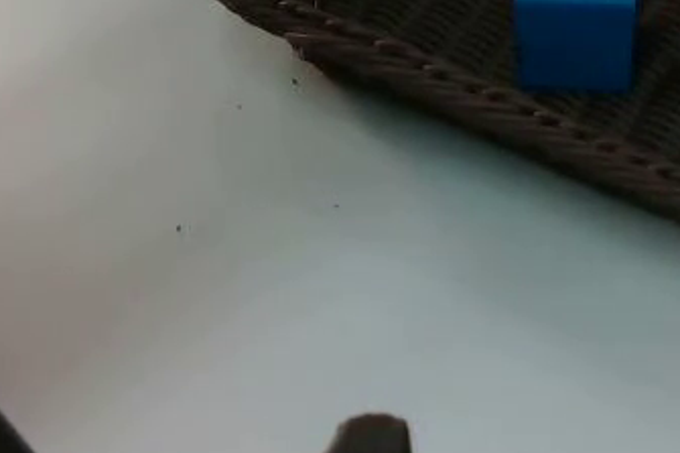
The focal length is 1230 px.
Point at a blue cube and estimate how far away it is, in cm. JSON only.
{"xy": [577, 7], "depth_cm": 49.0}
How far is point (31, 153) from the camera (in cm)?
53.9
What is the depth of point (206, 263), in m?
0.49
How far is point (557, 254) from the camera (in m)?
0.48
